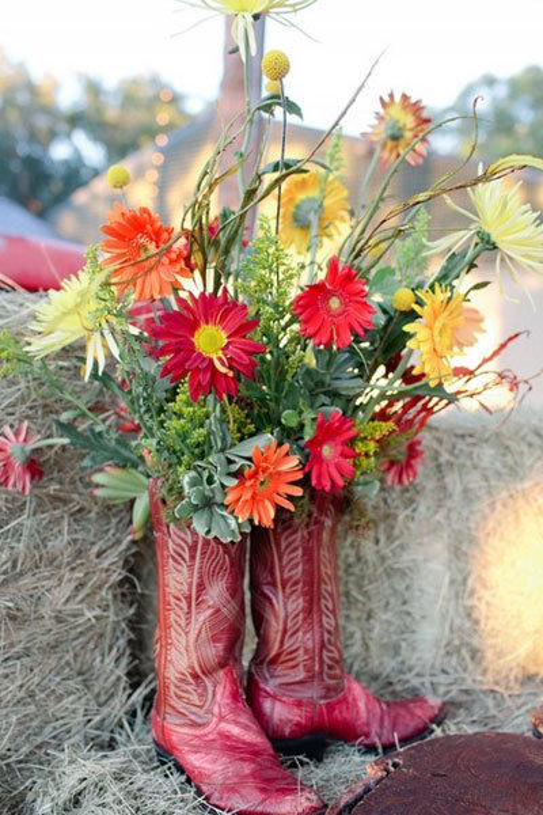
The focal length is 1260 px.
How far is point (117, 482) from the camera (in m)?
1.446
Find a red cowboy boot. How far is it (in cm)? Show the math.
Pixel: (212, 678)
Edges: (155, 482), (247, 814)
Size in pixels = √((247 - 155)² + (814 - 482)²) = 345 px
Actual size ≈ 38.1 cm
Distance = focal length · actual size / size in pixels = 1260 · 38.1 / 345 = 139.1 cm
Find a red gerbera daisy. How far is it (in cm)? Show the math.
Pixel: (208, 344)
Edges: (169, 311), (251, 378)
Size in pixels = √((251 - 169)² + (378 - 311)²) = 106 px
Actual size ≈ 10.4 cm
Distance = focal length · actual size / size in pixels = 1260 · 10.4 / 106 = 123.6 cm
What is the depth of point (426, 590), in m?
1.685
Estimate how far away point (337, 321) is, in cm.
126.8
